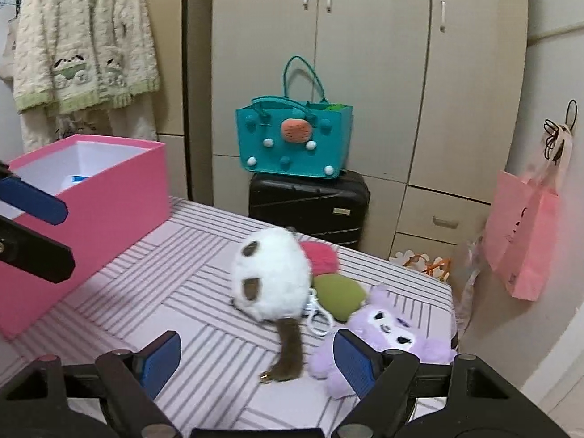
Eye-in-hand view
Operator: Suppose the picture is mirrored top-to-bottom. Is the white plush near (279,263) then to the right or left of the purple plush near (378,324)?
Robot: left
Operator: After a horizontal mirror of the image, is the white plush near (279,263) found to the right or left of the purple plush near (378,324)?
Robot: right
